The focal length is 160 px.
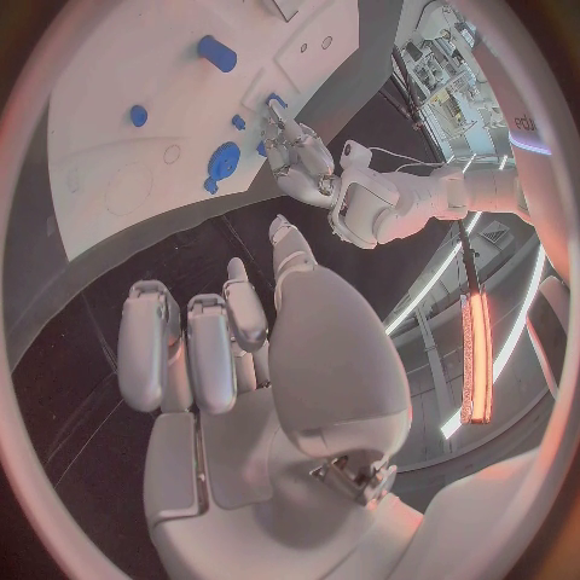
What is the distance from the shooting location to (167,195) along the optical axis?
0.190m

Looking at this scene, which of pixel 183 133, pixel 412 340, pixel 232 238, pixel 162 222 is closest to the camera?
pixel 183 133

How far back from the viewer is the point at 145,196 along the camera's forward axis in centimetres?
15.5

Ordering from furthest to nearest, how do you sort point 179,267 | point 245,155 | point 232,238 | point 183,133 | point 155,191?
point 232,238 > point 179,267 > point 245,155 > point 155,191 > point 183,133

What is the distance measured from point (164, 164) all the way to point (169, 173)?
1.8 centimetres

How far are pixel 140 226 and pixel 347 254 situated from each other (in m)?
1.066

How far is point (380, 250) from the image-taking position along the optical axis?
1026 mm

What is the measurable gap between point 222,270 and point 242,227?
24.0 centimetres

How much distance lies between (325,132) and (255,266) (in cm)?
66.0

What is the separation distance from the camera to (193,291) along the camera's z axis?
698 millimetres

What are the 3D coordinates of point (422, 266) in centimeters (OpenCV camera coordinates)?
(114.8, -15.6, 106.8)

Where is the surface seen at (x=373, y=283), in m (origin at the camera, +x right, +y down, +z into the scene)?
(0.657, -0.038, 1.093)

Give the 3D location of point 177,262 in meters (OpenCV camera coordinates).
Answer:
(-0.496, -0.100, 0.655)

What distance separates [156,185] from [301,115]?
0.321 meters

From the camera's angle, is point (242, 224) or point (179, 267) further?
point (242, 224)

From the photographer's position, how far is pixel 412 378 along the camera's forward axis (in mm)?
2097

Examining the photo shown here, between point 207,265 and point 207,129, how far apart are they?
669mm

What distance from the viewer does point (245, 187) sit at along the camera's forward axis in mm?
395

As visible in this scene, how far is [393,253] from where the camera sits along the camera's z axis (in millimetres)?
1035

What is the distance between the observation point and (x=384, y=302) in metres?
1.139

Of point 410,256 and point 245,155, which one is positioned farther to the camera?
point 410,256

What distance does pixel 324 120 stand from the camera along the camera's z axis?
0.384m

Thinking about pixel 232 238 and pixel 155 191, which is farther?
pixel 232 238
